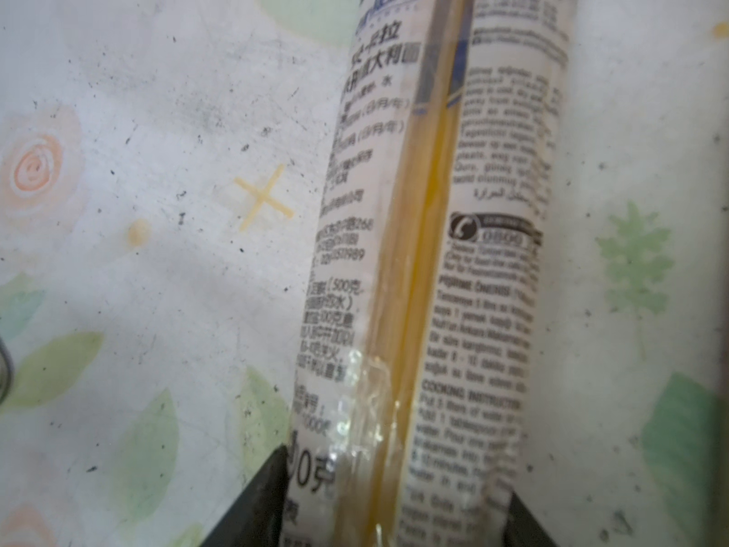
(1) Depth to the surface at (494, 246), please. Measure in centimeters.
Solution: roughly 7.3 cm
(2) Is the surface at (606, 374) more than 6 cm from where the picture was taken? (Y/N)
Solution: Y
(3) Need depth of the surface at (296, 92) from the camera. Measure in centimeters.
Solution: roughly 14.3 cm
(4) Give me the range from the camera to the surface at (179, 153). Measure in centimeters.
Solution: roughly 15.2 cm
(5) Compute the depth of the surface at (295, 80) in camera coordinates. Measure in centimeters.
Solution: roughly 14.5 cm
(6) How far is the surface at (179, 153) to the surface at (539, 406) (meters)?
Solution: roughly 0.180 m
